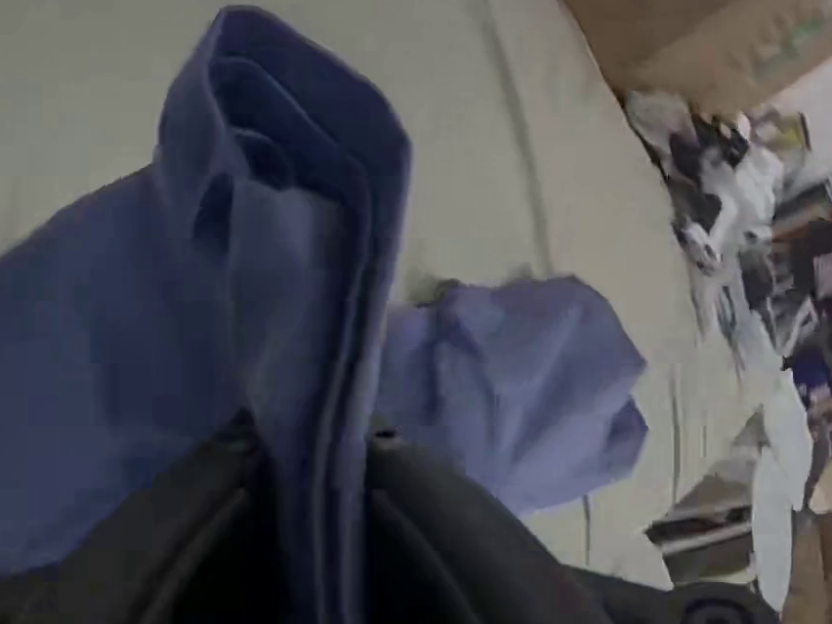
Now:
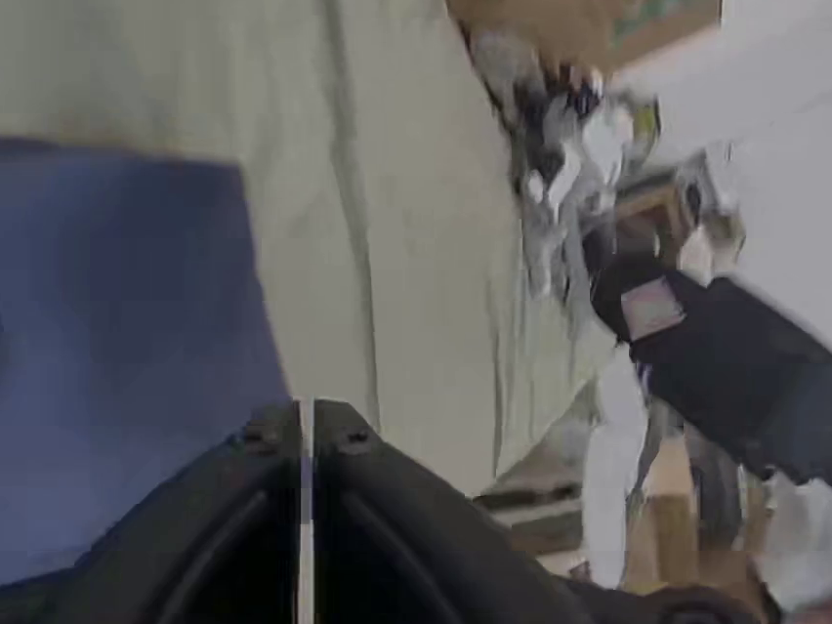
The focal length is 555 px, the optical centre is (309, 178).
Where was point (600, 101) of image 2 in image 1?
[748, 145]
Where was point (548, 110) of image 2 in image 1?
[702, 160]
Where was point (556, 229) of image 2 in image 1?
[719, 271]
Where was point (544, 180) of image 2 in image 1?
[705, 226]
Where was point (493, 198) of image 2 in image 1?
[662, 251]
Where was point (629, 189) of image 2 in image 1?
[783, 209]
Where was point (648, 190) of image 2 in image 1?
[802, 208]
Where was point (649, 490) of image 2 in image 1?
[816, 508]
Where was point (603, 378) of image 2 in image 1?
[769, 405]
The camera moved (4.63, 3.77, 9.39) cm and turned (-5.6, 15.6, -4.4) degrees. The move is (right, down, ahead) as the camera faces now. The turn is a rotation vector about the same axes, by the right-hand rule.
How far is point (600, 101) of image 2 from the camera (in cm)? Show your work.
Match in image 1: (748, 145)
Lens distortion: too large to triangulate
Depth ≈ 78.4 cm
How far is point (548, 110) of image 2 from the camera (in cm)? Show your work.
Match in image 1: (702, 160)
Lens distortion: too large to triangulate
Depth ≈ 85.5 cm
